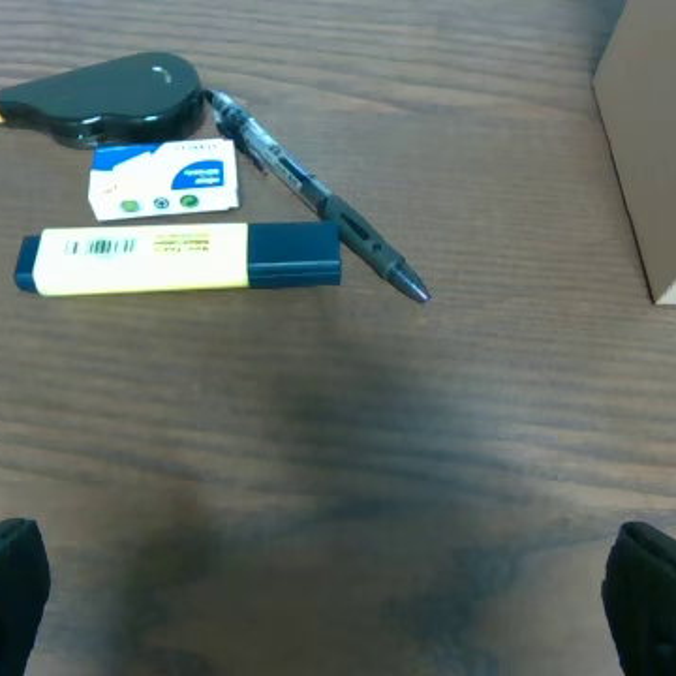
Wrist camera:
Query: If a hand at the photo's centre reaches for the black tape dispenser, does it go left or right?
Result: left
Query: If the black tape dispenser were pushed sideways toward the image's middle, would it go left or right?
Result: right
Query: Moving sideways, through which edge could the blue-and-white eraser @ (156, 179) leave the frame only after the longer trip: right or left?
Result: right
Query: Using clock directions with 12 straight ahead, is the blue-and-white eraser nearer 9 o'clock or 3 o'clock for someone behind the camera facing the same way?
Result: 9 o'clock
